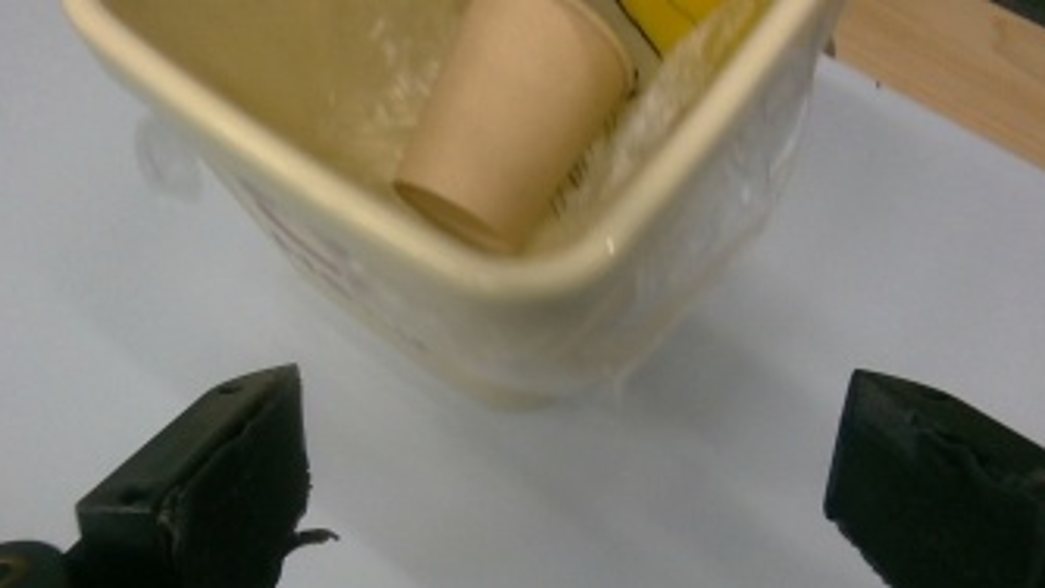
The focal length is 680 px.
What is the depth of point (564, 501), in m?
0.267
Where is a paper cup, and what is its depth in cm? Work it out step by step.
Position in the image: (511, 120)
Edge pixels: (438, 75), (584, 148)
Apparent span = √((584 − 438)² + (148 − 75)²) = 163 px
Physical span ≈ 6.0 cm
Distance = focal length × physical span ÷ apparent span = 680 × 6.0 ÷ 163 = 25.0 cm
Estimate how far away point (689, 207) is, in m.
0.153
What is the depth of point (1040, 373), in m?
0.278
